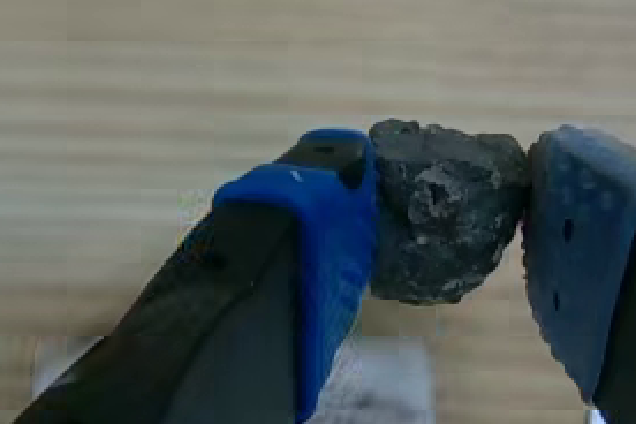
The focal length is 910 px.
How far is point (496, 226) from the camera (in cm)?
14.6
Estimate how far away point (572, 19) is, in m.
0.157
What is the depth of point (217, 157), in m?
0.152
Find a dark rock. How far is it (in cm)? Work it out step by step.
Position in the image: (450, 187)
Edge pixels: (449, 130), (449, 300)
Span in pixels = 300 - 130 = 170 px
Actual span ≈ 2.8 cm
Distance = focal length * actual span / span in pixels = 910 * 2.8 / 170 = 15.0 cm
